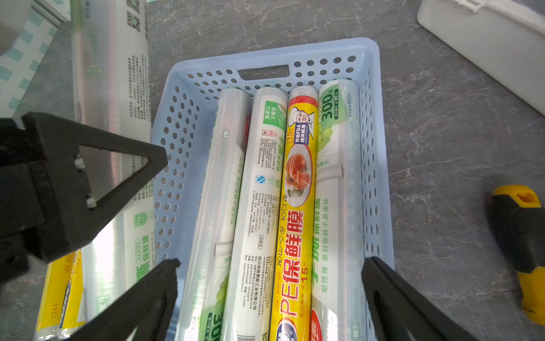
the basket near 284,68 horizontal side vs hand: right
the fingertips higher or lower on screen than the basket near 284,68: lower
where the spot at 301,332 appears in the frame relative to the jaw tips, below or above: below
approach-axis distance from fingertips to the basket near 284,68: 20 centimeters
